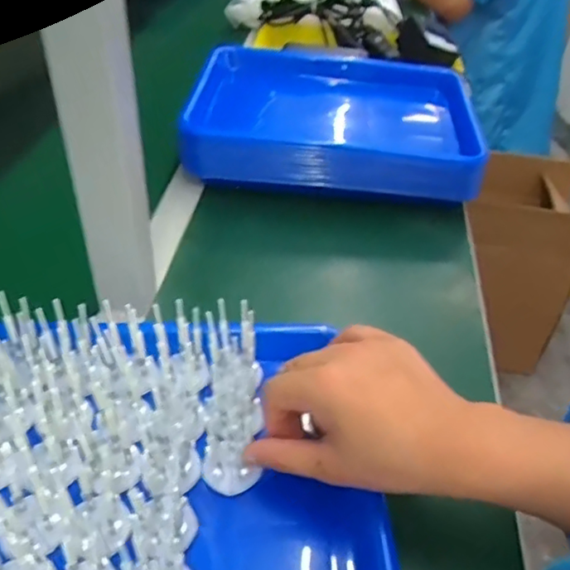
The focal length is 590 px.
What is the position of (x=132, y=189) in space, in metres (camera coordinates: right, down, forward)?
(-0.111, -0.070, 0.434)

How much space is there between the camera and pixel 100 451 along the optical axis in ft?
1.286

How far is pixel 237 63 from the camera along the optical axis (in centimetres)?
76.8

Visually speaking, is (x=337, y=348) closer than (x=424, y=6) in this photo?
Yes

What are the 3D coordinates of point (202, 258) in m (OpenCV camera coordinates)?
(-0.082, -0.027, 0.590)

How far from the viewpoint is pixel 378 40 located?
906 millimetres

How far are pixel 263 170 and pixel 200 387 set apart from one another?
0.316 metres

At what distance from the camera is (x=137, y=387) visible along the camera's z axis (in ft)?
1.384

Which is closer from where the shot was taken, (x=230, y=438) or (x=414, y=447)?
(x=414, y=447)

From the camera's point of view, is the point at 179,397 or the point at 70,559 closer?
the point at 70,559

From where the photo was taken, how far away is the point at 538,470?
0.327 meters

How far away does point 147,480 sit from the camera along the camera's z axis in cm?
38.2

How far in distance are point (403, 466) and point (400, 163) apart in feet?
1.259

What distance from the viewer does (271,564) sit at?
0.359 meters

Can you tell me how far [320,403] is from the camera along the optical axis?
349 mm

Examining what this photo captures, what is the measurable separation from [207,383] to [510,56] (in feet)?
3.688

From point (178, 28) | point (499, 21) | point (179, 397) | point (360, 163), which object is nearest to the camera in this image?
point (179, 397)

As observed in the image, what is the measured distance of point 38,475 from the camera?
0.374m

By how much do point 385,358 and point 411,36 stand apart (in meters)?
0.703

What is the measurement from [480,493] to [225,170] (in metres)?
0.440

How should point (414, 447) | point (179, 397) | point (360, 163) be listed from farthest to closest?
1. point (360, 163)
2. point (179, 397)
3. point (414, 447)

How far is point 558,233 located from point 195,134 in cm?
83.1

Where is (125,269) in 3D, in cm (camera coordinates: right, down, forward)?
(-12.9, -1.2, 47.8)
